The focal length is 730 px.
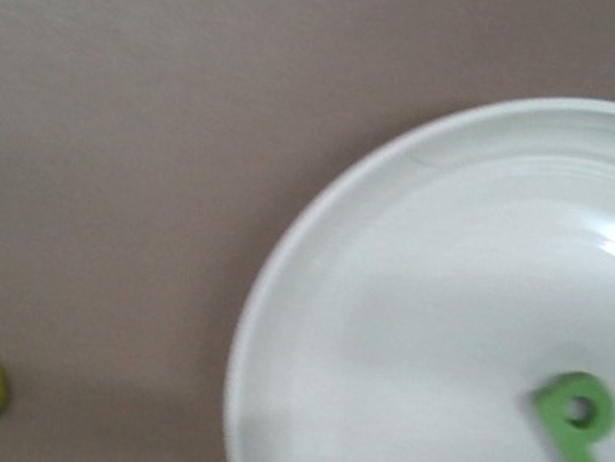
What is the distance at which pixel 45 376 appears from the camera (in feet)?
0.836

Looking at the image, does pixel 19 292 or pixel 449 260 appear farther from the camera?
pixel 19 292

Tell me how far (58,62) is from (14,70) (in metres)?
0.015

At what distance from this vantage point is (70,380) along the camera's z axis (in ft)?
0.834

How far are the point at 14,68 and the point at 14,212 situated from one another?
0.149 feet

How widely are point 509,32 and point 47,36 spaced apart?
14.5 centimetres

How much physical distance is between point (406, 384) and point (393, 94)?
9.4 centimetres

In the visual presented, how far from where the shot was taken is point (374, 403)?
23.8 centimetres

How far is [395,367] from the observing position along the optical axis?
0.776 ft

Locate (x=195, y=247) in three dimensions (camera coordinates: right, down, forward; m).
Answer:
(-0.036, 0.006, 0.245)

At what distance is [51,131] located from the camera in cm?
24.7

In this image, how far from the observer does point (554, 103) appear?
0.668 feet

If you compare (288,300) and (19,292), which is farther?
(19,292)

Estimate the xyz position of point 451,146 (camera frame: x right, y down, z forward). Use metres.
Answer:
(0.043, -0.025, 0.216)

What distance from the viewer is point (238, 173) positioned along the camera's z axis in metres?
0.242

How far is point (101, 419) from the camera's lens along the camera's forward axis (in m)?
0.254
